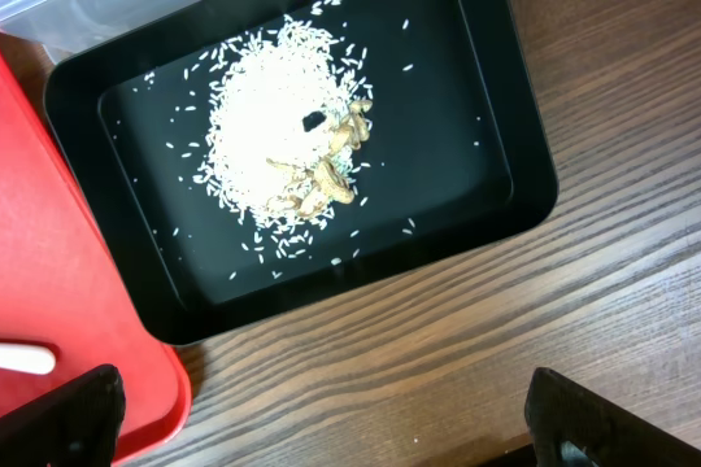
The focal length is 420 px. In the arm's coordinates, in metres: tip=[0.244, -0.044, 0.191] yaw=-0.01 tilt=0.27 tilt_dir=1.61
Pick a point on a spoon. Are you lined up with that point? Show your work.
Spoon: at (18, 357)
Spot straight below the gripper: (329, 238)
Offset right in the picture ≈ -0.230 m
Offset up in the picture ≈ -0.093 m
Picture right, in the arm's axes = (cos(yaw), sin(yaw)) = (cos(-0.01), sin(-0.01)) = (1.000, -0.010)
Picture up, in the arm's axes = (-sin(yaw), cos(yaw)) = (0.010, 1.000)
Move = offset right × picture right + offset up × picture up = -0.230 × (1.000, -0.010) + (-0.093) × (0.010, 1.000) = (-0.231, -0.091) m
Goal = tip + move = (0.244, -0.044) + (-0.231, -0.091) = (0.013, -0.135) m
Distance to move = √((-0.231)² + (-0.091)²) = 0.248 m
Lined up (within 0.02 m)? 0.248 ≥ 0.02, so no
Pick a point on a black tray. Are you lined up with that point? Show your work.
Black tray: at (474, 190)
Spot straight below the gripper: (329, 238)
Offset right in the picture ≈ 0.097 m
Offset up in the picture ≈ 0.034 m
Picture right, in the arm's axes = (cos(yaw), sin(yaw)) = (cos(-0.01), sin(-0.01)) = (1.000, -0.010)
Picture up, in the arm's axes = (-sin(yaw), cos(yaw)) = (0.010, 1.000)
Move = offset right × picture right + offset up × picture up = 0.097 × (1.000, -0.010) + 0.034 × (0.010, 1.000) = (0.097, 0.033) m
Goal = tip + move = (0.244, -0.044) + (0.097, 0.033) = (0.341, -0.011) m
Distance to move = √(0.097² + 0.033²) = 0.102 m
Lined up (within 0.02 m)? 0.102 ≥ 0.02, so no
